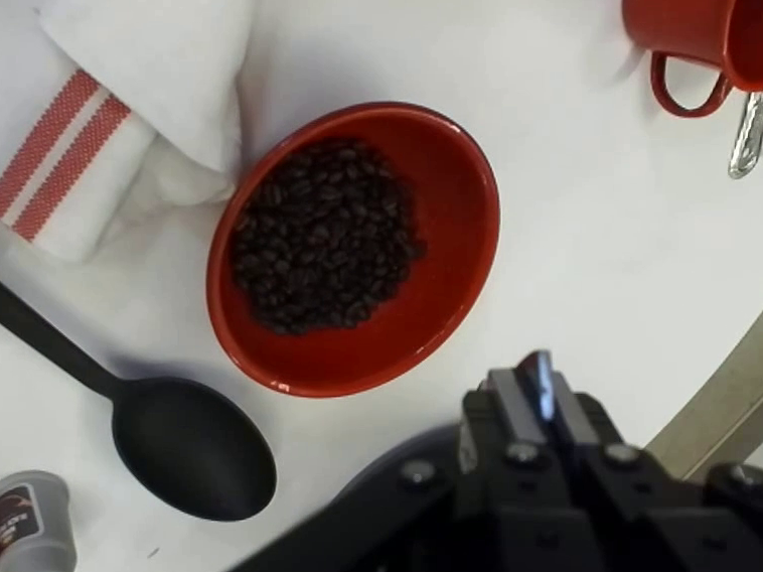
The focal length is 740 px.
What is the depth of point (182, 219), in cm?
37.3
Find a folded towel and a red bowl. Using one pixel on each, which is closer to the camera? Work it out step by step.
Folded towel: pixel (148, 75), depth ≈ 28.7 cm
Red bowl: pixel (454, 223), depth ≈ 40.9 cm
Depths: 28.7 < 40.9
Closer to the camera: folded towel
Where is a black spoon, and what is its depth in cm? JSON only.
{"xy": [47, 340], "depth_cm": 35.9}
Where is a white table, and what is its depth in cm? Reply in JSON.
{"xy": [600, 277], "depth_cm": 54.9}
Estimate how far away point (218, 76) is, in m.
0.30
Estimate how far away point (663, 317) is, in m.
0.62
